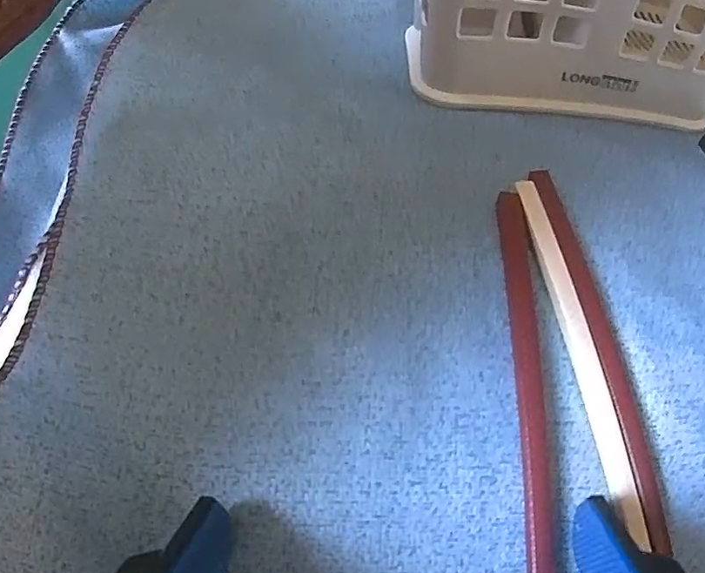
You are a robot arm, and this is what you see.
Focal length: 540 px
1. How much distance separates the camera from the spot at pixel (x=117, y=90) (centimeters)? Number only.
16.9
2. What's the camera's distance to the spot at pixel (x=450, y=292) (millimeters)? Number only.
139
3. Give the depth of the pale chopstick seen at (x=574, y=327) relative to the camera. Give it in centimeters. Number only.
13.0
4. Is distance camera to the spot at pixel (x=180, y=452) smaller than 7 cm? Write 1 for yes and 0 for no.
0
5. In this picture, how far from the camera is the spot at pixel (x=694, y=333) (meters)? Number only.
0.130
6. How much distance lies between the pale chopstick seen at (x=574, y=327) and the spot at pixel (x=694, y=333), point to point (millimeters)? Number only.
41
